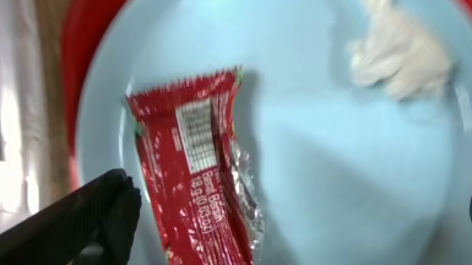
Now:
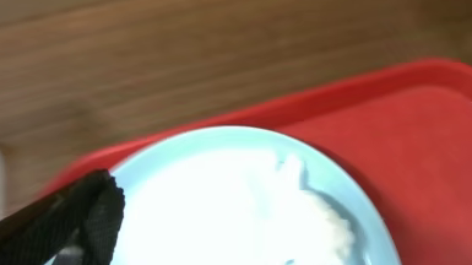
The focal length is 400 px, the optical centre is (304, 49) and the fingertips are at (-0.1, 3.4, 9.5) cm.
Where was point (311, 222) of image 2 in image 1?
[403, 43]
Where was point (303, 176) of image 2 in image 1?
out of view
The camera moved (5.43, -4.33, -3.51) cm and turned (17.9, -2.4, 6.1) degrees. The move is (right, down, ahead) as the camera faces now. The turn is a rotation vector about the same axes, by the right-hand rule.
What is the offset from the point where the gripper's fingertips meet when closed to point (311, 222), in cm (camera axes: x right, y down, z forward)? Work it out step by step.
In image 1: (403, 43)
Lens distortion: small
Corrected for the turn = (403, 43) rotated by (-17.9, 2.4, -6.1) degrees = (431, 160)
Shift in x = 431 - 311 = 120 px
Pixels from centre = 431 - 304 = 127 px
Depth = (focal length × move right - pixels from centre × move ahead) / shift = (400 × 5.43 - 127 × (-3.51)) / 120 = (2172 - (-445.77)) / 120 = 2617.77 / 120 = 21.8 cm
Right of the camera = (x - centre x) × depth / focal length = (311 - 304) × 21.8 / 400 = 0.4 cm
Down from the camera = (y - centre y) × depth / focal length = (222 - 49) × 21.8 / 400 = 9.4 cm
Offset = (right, down, depth) - fingertips = (0.4, 9.4, 21.8) - (-0.1, 3.4, 9.5) = (0.5, 6.0, 12.3) cm
Between the fingers? no
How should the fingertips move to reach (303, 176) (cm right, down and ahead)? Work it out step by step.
In image 1: out of view, so can't triangulate
Estimated depth ≈ 23.1 cm
Right of the camera = (x - centre x) × depth / focal length = (303 - 304) × 23.1 / 400 = -0.1 cm
Down from the camera = (y - centre y) × depth / focal length = (176 - 49) × 23.1 / 400 = 7.3 cm
Offset = (right, down, depth) - fingertips = (-0.1, 7.3, 23.1) - (-0.1, 3.4, 9.5) = (0.0, 3.9, 13.6) cm
Between the fingers? no
